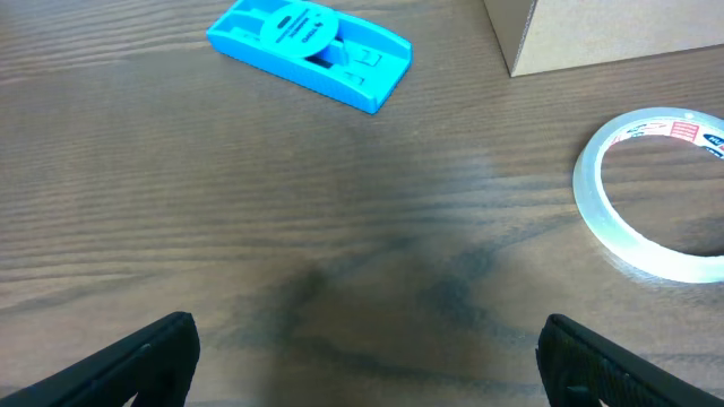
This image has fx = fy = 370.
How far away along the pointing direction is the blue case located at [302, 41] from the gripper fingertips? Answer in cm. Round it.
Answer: 19 cm
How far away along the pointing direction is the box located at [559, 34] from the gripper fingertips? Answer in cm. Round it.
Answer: 16 cm
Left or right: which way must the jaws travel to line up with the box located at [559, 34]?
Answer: Right
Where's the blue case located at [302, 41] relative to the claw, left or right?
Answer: Left
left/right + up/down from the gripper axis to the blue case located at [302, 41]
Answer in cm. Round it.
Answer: Left: 4 cm; up: 6 cm
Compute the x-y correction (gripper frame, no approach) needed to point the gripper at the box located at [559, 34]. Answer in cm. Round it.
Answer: Right: 11 cm; up: 7 cm
